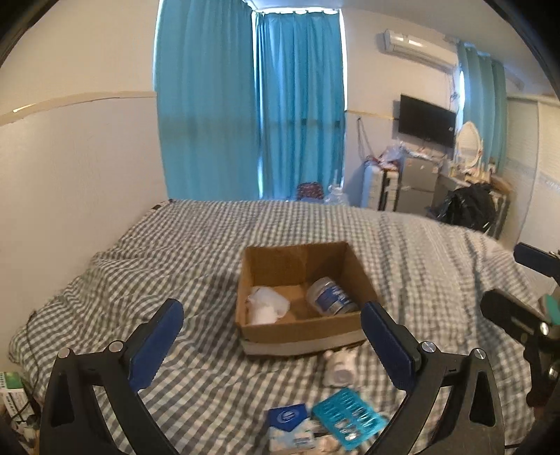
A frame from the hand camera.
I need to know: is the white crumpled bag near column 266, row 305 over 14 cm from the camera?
Yes
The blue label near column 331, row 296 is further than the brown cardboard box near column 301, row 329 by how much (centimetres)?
The blue label near column 331, row 296 is 8.2 cm farther back.
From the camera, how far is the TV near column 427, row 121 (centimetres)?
146.7 cm from the camera.
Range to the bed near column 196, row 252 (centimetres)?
It's roughly 53.8 cm from the lens.
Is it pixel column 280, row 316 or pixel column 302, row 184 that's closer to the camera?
Pixel column 280, row 316 is closer.
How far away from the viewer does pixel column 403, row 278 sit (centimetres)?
It's about 42.1 cm away.
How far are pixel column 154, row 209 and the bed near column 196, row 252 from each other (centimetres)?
Close to 31.7 cm.
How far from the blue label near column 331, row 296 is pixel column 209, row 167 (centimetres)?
Looks like 117.2 cm.
